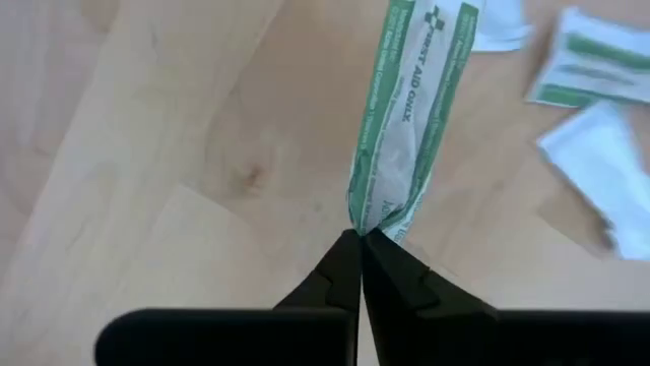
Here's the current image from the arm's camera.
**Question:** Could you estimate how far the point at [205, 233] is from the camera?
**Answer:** 15.0cm

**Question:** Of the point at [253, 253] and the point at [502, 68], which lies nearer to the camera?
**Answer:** The point at [502, 68]

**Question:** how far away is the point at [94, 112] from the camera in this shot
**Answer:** 12.9cm

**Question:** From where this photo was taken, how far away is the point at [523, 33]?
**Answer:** 12.1cm

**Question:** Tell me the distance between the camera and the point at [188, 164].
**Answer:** 13.8cm

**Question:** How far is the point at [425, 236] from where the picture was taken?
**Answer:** 15.4cm

